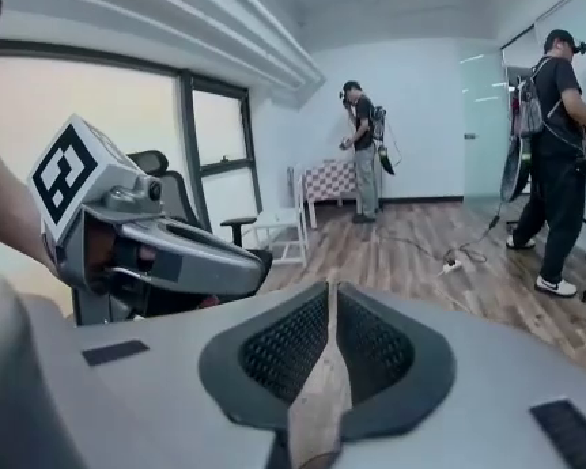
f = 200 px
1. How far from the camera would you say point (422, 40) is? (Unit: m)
Maybe 1.628 metres.
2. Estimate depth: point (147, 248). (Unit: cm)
Around 12.0 centimetres.
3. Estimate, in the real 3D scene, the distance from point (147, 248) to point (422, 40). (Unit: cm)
350.1 centimetres
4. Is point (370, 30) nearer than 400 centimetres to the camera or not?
Yes.
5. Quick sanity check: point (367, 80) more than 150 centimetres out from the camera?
Yes.
